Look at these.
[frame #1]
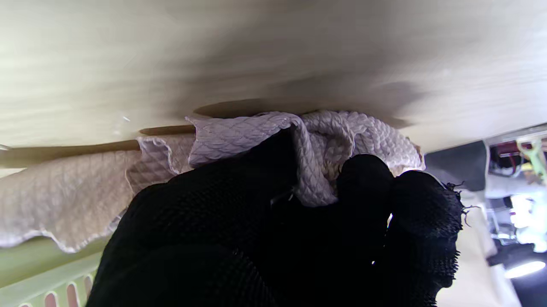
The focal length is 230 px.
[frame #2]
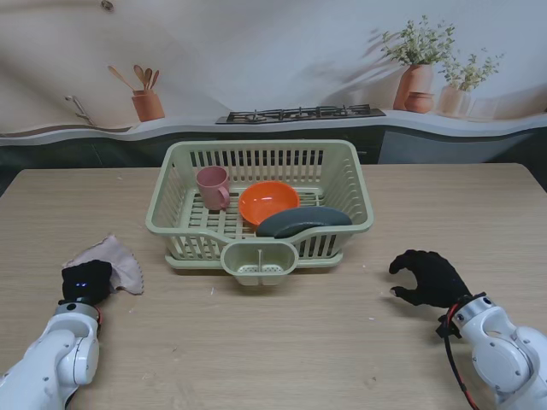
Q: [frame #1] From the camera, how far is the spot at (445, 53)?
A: 6.2 cm
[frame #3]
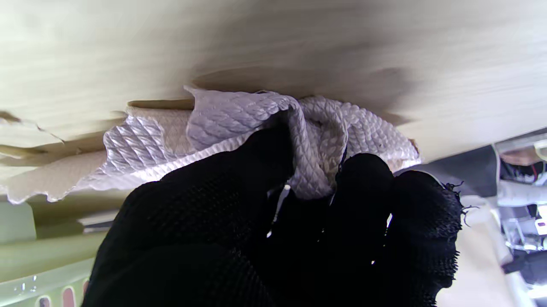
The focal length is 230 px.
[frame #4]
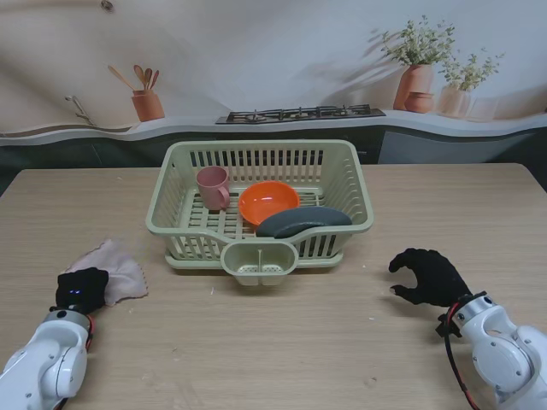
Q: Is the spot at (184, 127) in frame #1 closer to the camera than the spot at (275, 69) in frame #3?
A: no
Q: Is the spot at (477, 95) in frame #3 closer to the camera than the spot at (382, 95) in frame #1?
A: no
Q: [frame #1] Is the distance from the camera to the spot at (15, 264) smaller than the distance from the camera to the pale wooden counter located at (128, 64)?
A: no
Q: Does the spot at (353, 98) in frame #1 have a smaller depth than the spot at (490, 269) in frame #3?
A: yes
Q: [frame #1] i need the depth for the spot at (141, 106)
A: 6.4 cm
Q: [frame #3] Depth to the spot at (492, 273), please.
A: 45.7 cm
